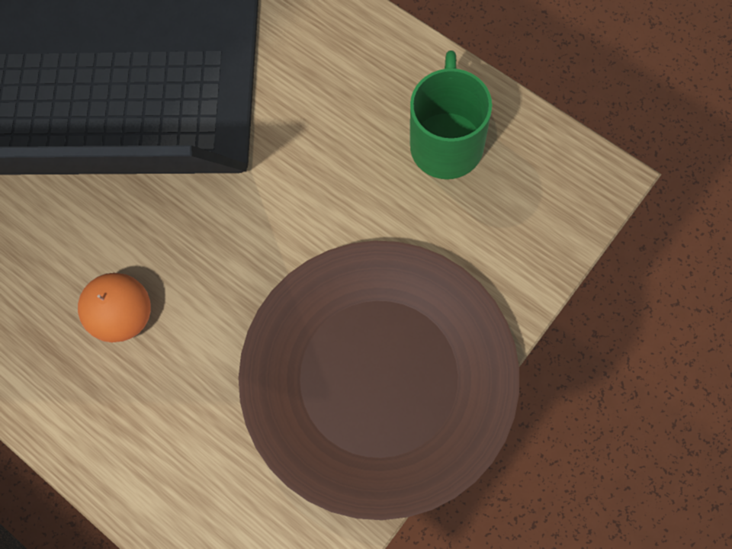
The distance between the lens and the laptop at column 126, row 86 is 32.6 inches.
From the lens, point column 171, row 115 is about 32.1 inches away.
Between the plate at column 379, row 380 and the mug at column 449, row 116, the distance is 10.8 inches.
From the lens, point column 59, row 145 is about 31.9 inches away.
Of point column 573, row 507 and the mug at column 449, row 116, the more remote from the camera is point column 573, row 507.
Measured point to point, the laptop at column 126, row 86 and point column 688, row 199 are 42.8 inches apart.
